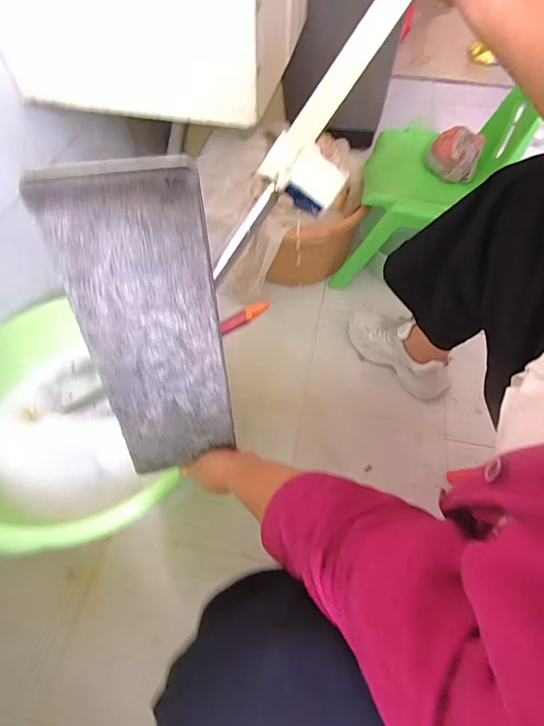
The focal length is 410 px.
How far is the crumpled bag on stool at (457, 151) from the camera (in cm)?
92.6
